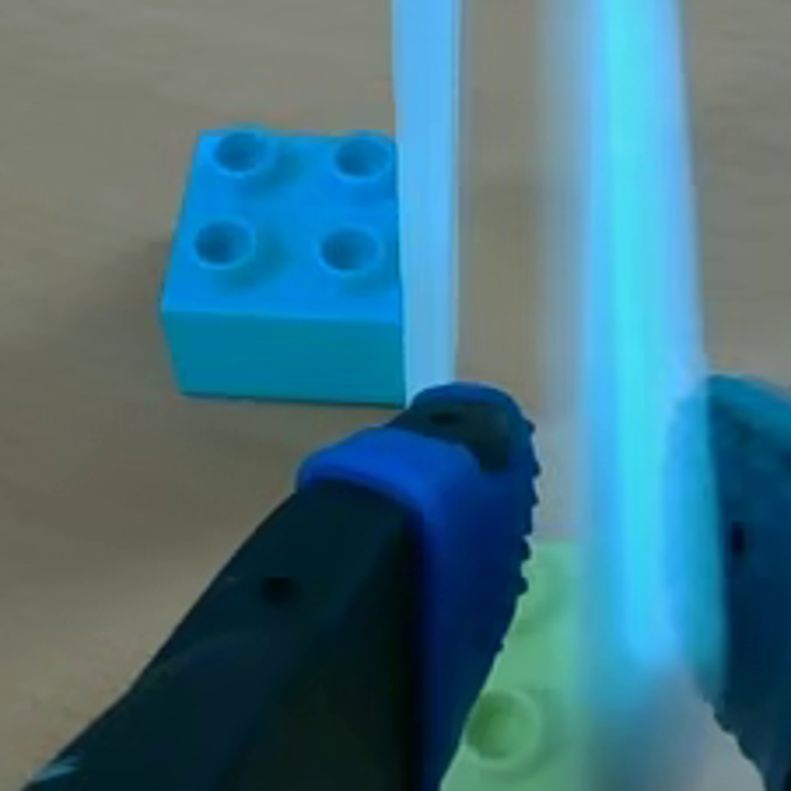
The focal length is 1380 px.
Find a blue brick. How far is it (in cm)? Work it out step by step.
Pixel: (281, 299)
Edges: (279, 396), (291, 133)
Size in pixels = √((291 - 279)² + (396 - 133)²) = 263 px
Physical size ≈ 3.5 cm
Depth = focal length · physical size / size in pixels = 1380 · 3.5 / 263 = 18.4 cm
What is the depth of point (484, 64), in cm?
22.1
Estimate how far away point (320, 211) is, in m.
0.176
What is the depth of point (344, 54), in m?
0.221
